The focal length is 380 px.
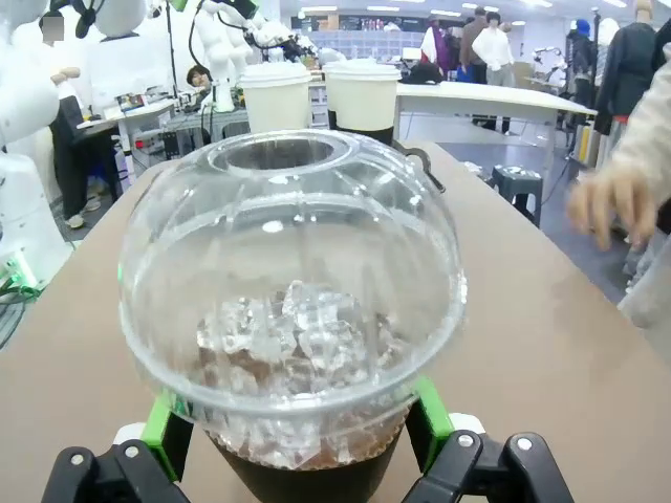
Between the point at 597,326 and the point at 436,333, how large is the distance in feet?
0.919

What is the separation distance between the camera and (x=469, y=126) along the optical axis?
466.9cm

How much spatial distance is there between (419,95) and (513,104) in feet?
1.631

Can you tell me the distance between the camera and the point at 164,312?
3.04 inches

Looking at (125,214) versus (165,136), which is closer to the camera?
(125,214)

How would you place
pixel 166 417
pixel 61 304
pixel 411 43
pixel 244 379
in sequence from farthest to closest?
pixel 411 43 → pixel 61 304 → pixel 166 417 → pixel 244 379

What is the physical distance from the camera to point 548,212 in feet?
8.254

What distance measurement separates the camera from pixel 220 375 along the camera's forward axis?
0.244 ft

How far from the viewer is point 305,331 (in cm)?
7.9

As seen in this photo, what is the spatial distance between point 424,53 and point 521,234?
19.638 feet

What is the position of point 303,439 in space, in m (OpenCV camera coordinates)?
(-0.007, 0.041, 0.080)

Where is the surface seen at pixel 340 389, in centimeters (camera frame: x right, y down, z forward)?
(0.1, 2.7, 7.5)

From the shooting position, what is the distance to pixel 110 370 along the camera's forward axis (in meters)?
0.252

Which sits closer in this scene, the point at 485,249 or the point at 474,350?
the point at 474,350

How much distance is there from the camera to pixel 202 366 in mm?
75

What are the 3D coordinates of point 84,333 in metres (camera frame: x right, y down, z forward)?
(-0.228, 0.067, 0.287)

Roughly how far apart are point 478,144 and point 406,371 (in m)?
4.490

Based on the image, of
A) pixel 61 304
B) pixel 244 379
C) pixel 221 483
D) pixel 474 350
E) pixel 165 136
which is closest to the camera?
pixel 244 379

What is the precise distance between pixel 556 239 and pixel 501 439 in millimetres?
2392

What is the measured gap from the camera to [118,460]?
75mm

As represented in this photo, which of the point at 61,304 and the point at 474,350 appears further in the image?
the point at 61,304

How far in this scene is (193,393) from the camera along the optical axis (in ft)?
0.236

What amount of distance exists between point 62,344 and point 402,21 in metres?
6.287
